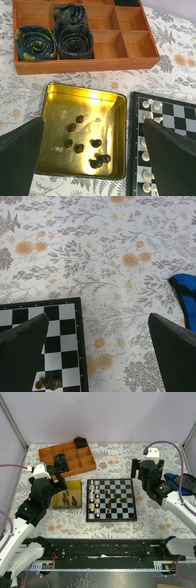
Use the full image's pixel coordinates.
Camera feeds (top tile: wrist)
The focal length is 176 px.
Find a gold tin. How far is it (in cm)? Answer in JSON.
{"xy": [57, 98], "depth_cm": 39.0}
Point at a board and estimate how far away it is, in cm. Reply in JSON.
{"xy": [188, 118], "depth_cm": 43.9}
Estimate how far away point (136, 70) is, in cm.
47.4
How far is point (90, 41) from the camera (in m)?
0.397
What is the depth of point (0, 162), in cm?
8.1
